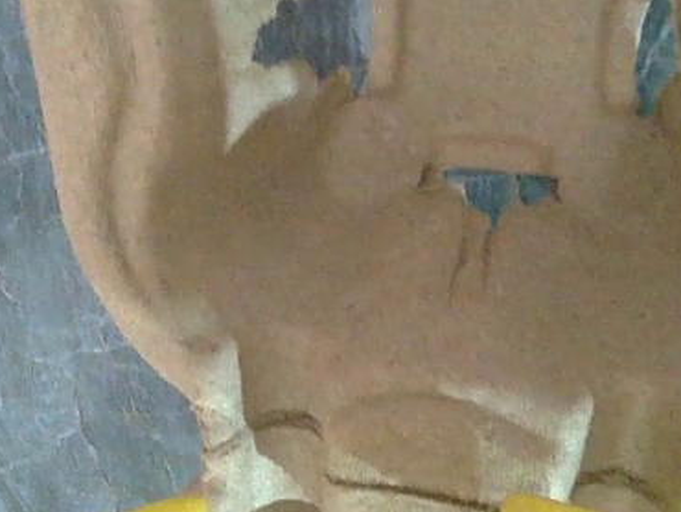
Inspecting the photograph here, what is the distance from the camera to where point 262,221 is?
0.11m

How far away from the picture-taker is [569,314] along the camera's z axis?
9.9 cm

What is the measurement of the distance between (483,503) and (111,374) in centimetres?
10.2

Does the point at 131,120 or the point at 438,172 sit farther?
the point at 438,172

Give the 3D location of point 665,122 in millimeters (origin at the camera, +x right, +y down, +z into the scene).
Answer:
(47, -19, 103)

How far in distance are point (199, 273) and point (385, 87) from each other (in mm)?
45

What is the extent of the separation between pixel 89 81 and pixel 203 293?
31 mm

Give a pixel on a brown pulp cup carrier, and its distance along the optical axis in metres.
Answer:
(492, 192), 0.119 metres

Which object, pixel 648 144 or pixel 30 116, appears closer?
pixel 648 144

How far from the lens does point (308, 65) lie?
0.12m

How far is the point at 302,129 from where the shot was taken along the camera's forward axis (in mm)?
119

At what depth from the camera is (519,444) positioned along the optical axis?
0.09m

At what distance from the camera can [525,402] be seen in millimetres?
91

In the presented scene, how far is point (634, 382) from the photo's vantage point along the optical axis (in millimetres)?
91

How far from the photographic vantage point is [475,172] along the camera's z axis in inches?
4.69

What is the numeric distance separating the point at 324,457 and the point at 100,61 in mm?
57

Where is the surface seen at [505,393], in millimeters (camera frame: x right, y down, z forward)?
(21, 17, 91)

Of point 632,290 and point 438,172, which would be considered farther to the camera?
point 438,172
